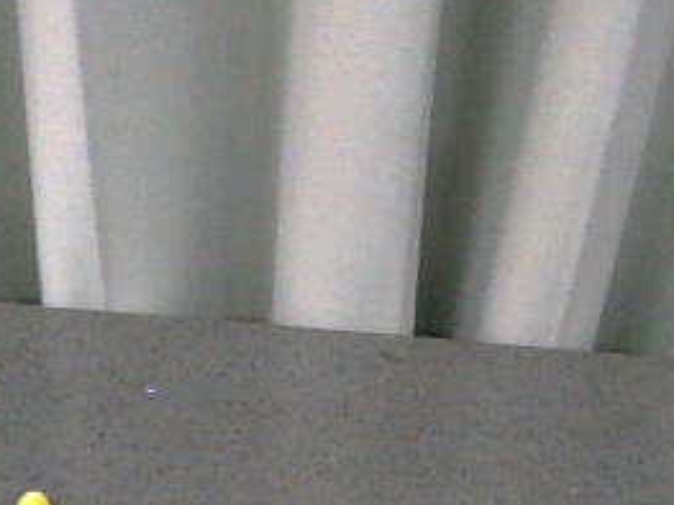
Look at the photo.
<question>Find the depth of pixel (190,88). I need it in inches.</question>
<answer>23in</answer>
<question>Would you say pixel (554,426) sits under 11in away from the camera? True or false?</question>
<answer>false</answer>
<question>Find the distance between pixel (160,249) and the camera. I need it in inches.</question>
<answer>24in</answer>
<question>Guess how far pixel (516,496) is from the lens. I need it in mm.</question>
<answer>498mm</answer>
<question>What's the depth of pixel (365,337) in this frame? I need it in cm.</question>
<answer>63cm</answer>
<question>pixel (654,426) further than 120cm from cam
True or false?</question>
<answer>false</answer>
